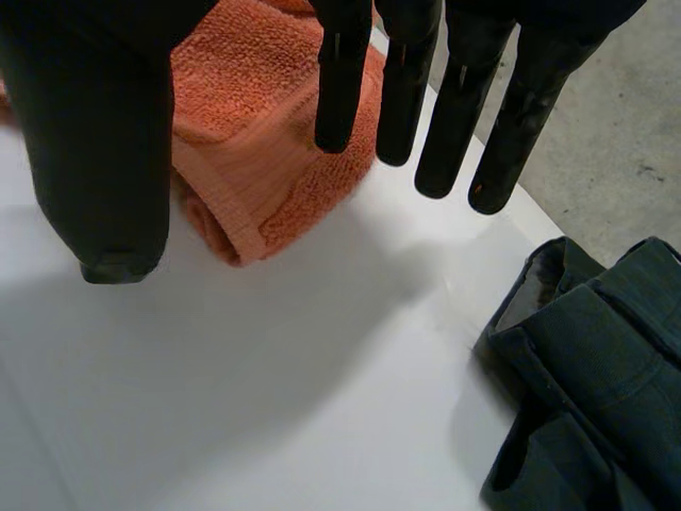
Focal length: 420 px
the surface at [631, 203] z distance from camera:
0.468 metres
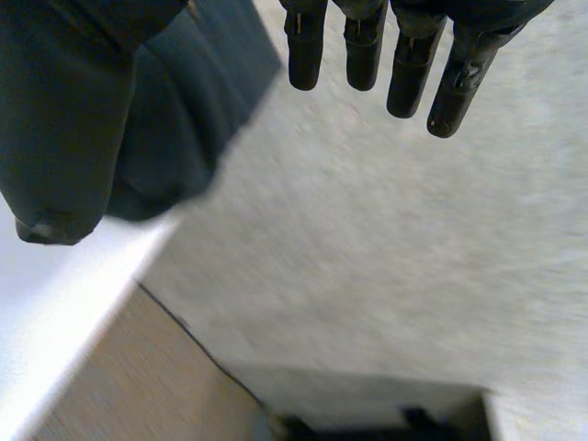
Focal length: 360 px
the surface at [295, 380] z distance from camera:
1.186 metres
